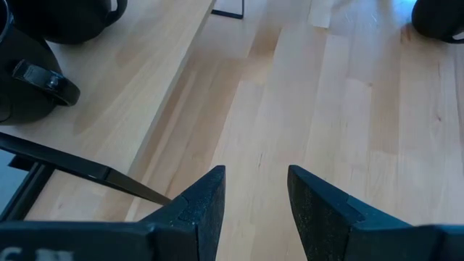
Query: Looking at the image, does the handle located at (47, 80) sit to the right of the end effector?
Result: no
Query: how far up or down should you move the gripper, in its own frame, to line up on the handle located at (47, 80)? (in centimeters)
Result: 3 up
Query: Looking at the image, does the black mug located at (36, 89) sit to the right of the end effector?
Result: no
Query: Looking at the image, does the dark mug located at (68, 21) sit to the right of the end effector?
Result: no
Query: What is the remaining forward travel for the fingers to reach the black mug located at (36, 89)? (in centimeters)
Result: 11
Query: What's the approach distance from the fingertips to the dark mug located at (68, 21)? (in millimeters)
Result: 171
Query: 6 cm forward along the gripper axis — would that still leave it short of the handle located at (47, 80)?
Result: yes
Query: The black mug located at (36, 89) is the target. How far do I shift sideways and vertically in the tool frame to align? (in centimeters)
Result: 18 left / 2 up
